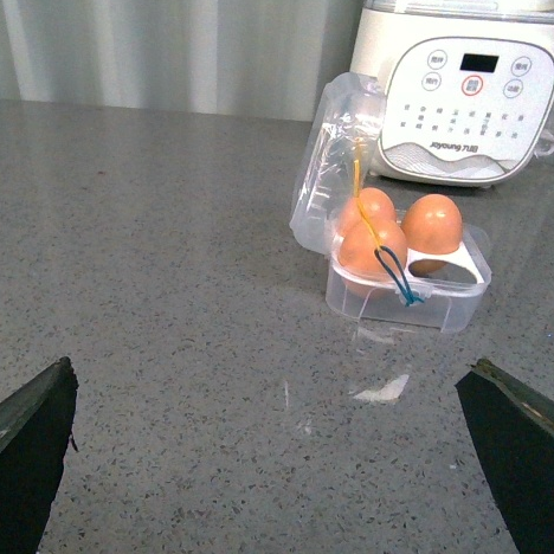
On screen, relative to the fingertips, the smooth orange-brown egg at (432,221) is higher.
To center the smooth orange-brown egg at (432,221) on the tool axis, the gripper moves 13.4 centimeters to the right and 6.0 centimeters down.
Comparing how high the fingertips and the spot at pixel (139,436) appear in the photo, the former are higher.
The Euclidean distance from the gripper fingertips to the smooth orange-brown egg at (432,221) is 26.6 centimeters.
